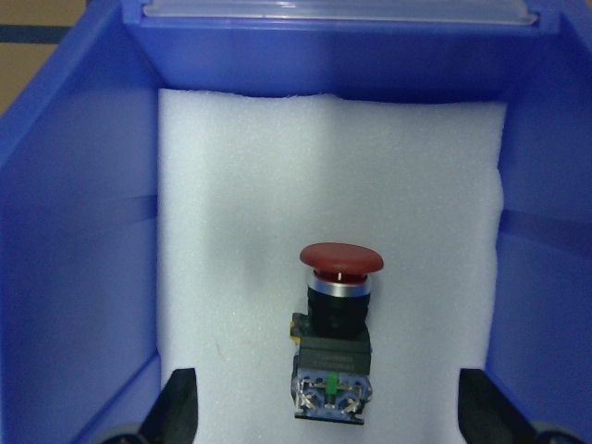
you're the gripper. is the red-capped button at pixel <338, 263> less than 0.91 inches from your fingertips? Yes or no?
no
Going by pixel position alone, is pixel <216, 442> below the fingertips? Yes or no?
yes
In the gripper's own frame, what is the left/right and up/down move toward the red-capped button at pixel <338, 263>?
right by 0.2 inches, up by 1.5 inches
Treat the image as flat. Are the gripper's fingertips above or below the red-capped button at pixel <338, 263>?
below
